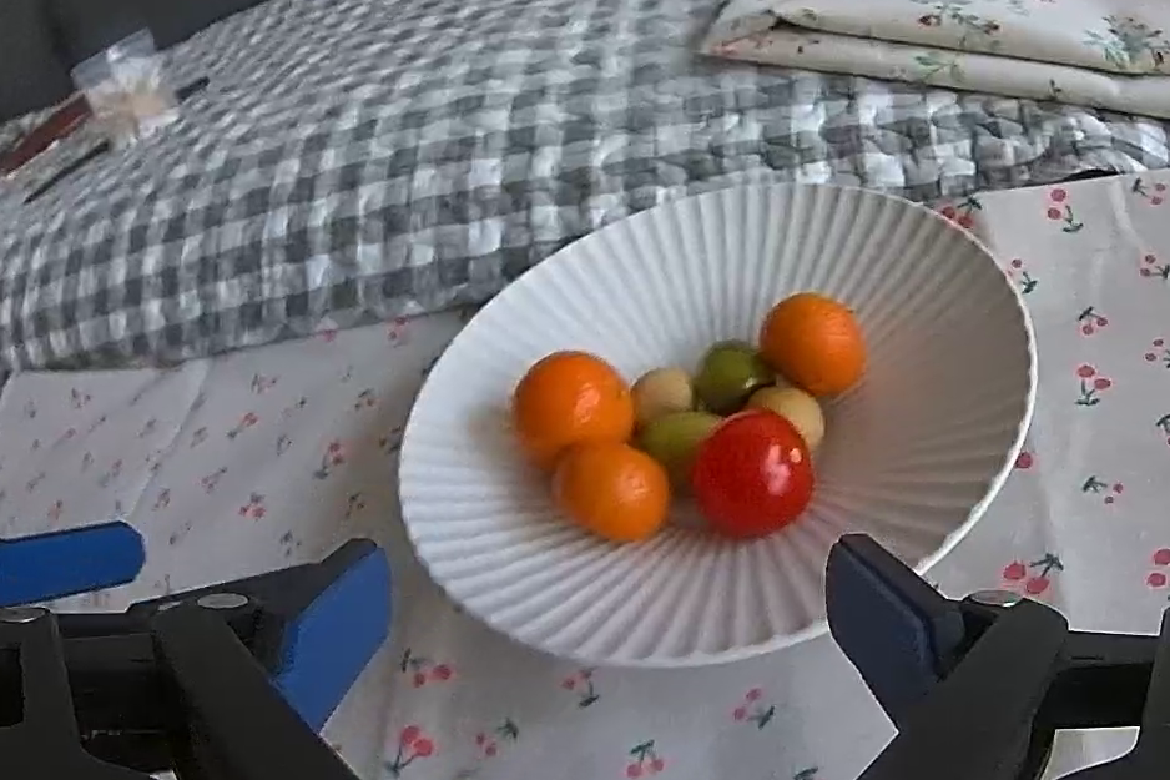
The span of the red tomato-like fruit from edge to edge is thirty-seven millimetres.
A string stretched from the red tomato-like fruit @ <750, 472> to the white ribbed bowl @ <917, 456> would measure fifty-two millimetres.
The image puts the red tomato-like fruit at a depth of two hundred seventy-one millimetres.
